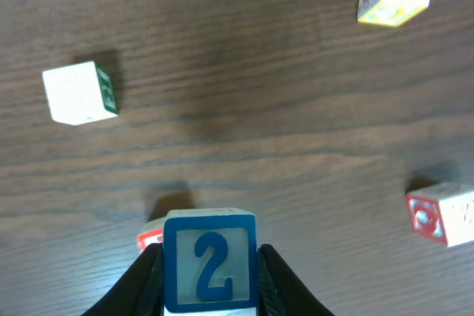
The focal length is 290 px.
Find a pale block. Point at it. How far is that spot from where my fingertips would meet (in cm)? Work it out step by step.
Where the fingertips would meet: pixel (205, 259), depth: about 9.5 cm
Pale block: pixel (209, 233), depth: about 8.8 cm
Forward = object depth - fingertip depth = 8.8 - 9.5 = -0.7 cm
Right of the fingertips: about 0.1 cm
Down from the fingertips: about -1.1 cm
Distance = sqrt(forward^2 + right^2 + down^2) = sqrt((-0.7)^2 + 0.1^2 + (-1.1)^2) = 1.3 cm
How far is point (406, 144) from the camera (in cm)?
20.1
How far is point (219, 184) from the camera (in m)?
0.197
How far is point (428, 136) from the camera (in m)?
0.201
